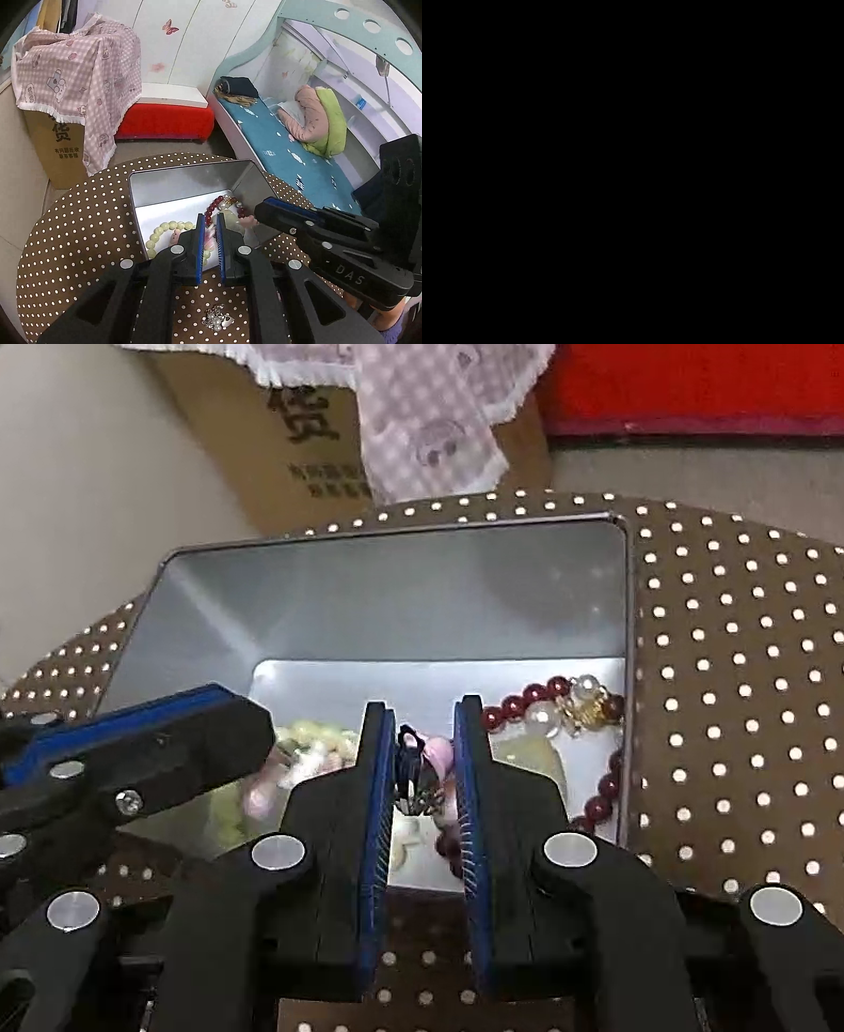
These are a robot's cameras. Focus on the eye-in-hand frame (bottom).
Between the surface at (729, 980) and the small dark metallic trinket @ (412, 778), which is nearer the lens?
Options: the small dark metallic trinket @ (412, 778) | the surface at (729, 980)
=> the surface at (729, 980)
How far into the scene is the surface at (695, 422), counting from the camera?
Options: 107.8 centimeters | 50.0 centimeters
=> 107.8 centimeters
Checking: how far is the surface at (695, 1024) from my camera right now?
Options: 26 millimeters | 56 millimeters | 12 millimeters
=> 56 millimeters
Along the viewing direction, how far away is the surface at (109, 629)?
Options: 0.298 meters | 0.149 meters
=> 0.298 meters
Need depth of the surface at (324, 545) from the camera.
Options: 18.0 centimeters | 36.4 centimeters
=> 18.0 centimeters
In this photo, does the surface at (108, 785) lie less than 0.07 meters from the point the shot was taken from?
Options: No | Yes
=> No
